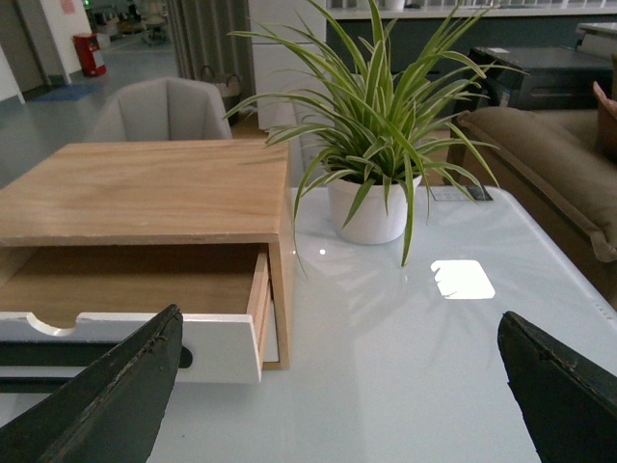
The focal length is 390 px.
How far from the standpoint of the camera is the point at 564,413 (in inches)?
3.01

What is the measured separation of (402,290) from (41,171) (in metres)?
0.555

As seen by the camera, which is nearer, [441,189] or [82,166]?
[82,166]

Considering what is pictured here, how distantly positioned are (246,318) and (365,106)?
40.6 centimetres

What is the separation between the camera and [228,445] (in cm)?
41.5

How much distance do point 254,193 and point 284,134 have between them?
0.163m

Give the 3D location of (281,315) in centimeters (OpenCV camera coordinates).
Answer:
(-3.0, 8.9, 43.1)

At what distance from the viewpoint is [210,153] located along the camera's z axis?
1.817ft

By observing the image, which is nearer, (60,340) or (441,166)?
(60,340)

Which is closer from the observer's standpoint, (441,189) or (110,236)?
(110,236)

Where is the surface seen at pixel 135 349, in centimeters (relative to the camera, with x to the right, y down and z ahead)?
(-3.6, 2.3, 7.9)

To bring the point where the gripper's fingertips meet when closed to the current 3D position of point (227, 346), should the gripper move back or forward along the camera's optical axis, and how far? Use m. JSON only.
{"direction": "forward", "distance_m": 0.209}

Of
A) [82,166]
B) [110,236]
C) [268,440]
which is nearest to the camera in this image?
[110,236]

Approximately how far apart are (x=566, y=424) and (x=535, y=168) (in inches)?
54.33

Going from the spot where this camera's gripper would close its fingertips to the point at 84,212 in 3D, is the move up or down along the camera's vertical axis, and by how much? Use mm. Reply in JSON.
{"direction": "up", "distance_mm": 48}

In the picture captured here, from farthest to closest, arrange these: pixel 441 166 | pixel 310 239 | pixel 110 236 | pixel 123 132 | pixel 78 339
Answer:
pixel 123 132
pixel 310 239
pixel 441 166
pixel 110 236
pixel 78 339

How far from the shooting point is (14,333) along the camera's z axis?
12.07 inches

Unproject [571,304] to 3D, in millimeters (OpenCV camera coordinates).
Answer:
(411, 107, 596)

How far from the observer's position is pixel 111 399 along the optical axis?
0.225 feet

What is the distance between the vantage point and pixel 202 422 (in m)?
0.435

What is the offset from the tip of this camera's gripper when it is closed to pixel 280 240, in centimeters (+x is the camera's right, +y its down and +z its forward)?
(-3.7, -1.8, 28.5)

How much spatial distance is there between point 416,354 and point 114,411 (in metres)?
0.501

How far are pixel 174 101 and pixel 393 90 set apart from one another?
86.4 cm

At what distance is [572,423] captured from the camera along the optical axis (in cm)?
7.5

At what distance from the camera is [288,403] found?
456 mm

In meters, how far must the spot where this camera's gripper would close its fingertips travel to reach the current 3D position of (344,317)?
0.488

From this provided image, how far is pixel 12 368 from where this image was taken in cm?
31.6
